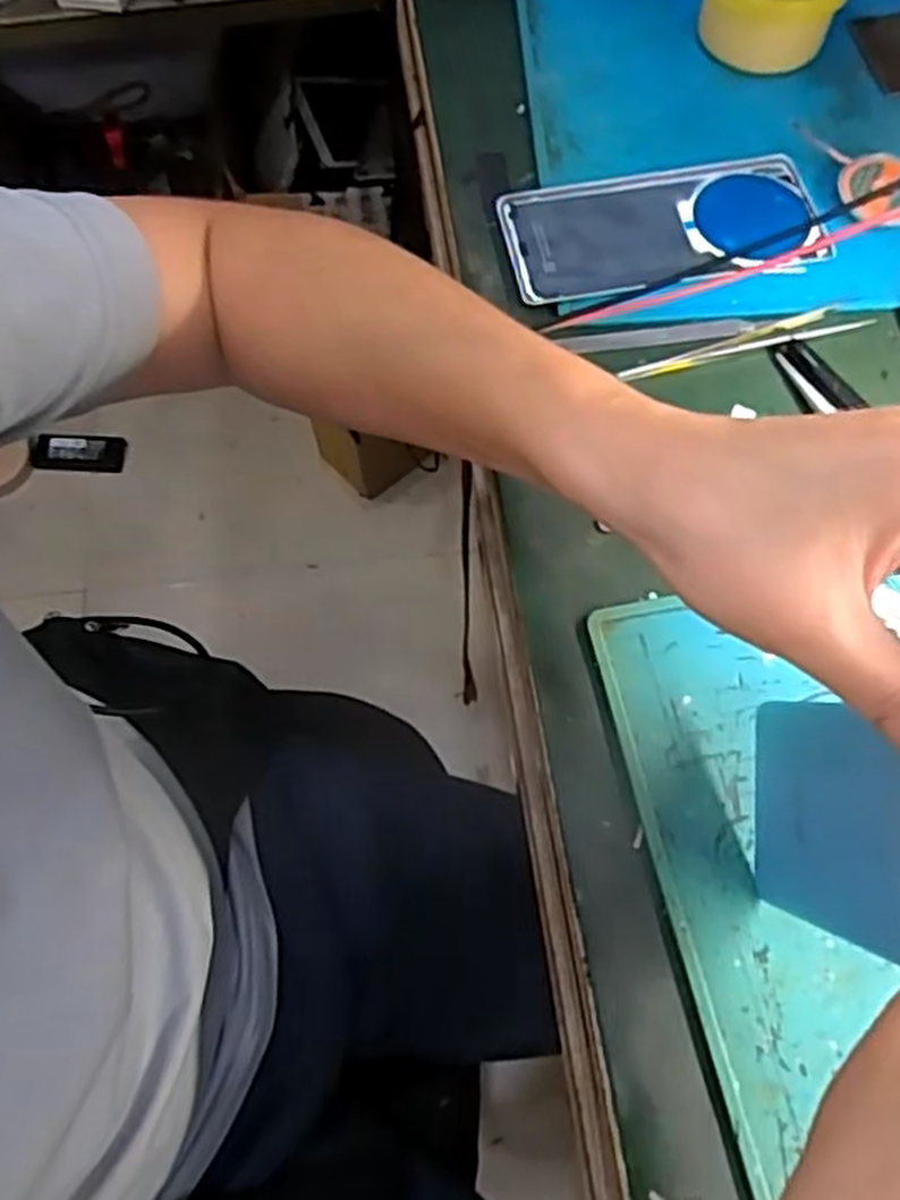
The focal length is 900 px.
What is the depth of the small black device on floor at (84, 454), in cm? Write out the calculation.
Edges: (29, 450), (126, 455)
Physical size: about 14.0 cm
Apparent size = sqrt((126 - 29)^2 + (455 - 450)^2) = 97 px
Depth = focal length * physical size / apparent size = 900 * 14.0 / 97 = 129.9 cm
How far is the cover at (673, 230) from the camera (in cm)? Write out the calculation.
Edges: (509, 255), (813, 211)
Physical size: about 16.0 cm
Apparent size = sqrt((813 - 509)^2 + (255 - 211)^2) = 307 px
Depth = focal length * physical size / apparent size = 900 * 16.0 / 307 = 46.9 cm
